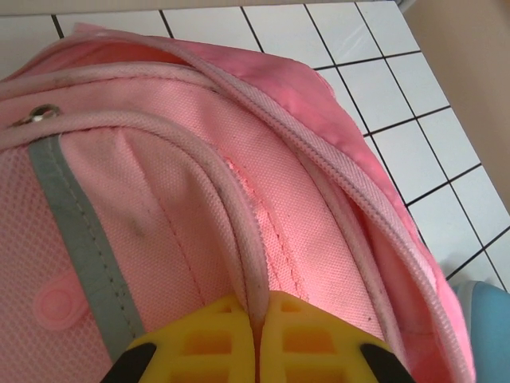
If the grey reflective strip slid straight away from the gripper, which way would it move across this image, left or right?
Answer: left
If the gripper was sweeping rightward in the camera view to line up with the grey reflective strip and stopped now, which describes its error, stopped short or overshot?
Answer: overshot
